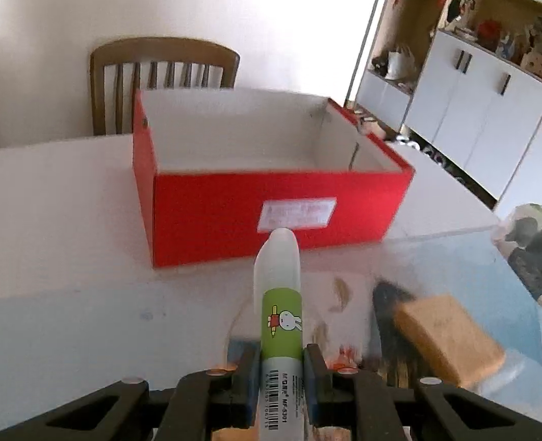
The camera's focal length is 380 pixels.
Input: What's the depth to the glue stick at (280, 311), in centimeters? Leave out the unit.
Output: 14.9
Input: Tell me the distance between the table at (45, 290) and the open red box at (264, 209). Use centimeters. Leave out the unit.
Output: 22.1
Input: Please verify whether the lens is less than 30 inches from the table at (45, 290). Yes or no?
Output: yes
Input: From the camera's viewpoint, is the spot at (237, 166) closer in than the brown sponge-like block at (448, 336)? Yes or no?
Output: no
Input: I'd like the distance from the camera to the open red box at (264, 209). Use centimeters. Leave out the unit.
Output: 35.4
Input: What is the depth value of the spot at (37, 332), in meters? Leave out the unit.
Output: 0.270
